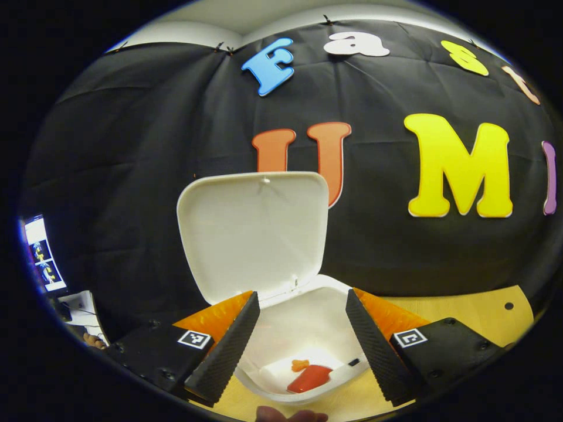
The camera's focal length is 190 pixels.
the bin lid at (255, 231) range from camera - 21.1 centimeters
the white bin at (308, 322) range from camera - 27.4 centimeters
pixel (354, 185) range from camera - 44.3 centimeters
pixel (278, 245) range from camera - 23.4 centimeters
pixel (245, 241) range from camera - 20.8 centimeters
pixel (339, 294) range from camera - 24.3 centimeters
